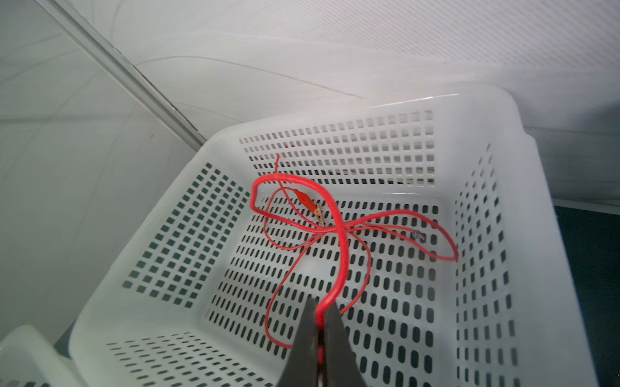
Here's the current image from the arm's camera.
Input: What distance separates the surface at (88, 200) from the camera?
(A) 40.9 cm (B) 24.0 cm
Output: (A) 40.9 cm
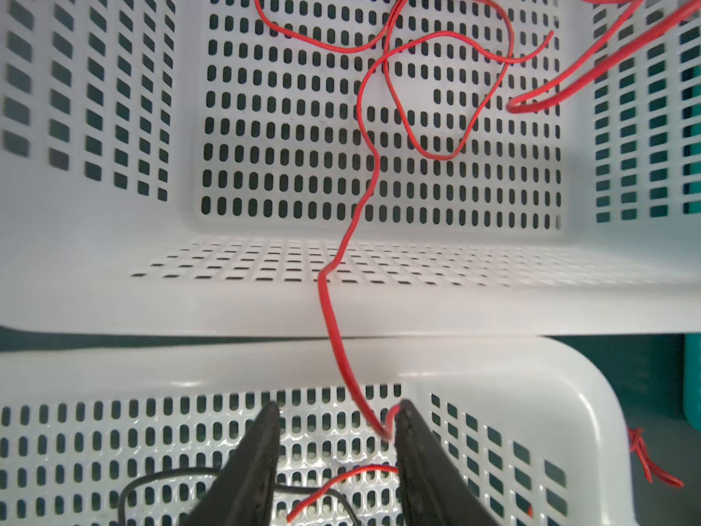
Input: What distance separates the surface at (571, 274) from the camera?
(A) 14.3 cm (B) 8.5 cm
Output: (A) 14.3 cm
